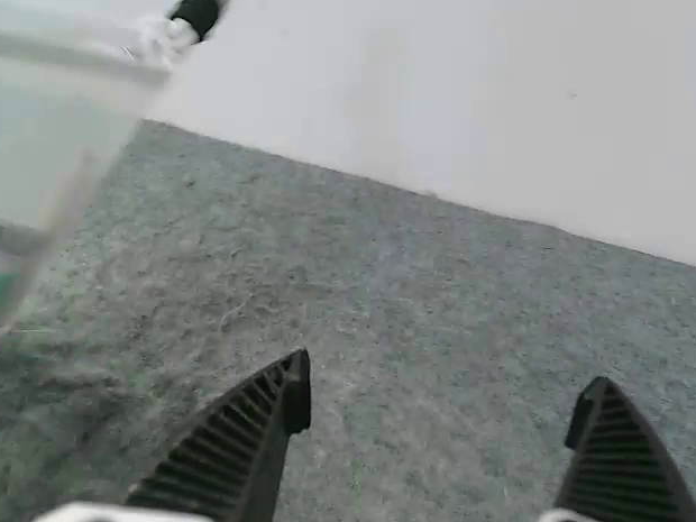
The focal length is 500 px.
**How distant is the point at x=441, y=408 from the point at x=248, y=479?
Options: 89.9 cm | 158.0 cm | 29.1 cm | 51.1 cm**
29.1 cm

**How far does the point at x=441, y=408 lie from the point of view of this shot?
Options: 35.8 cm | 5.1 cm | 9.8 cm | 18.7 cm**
35.8 cm

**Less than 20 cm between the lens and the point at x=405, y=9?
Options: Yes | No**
No

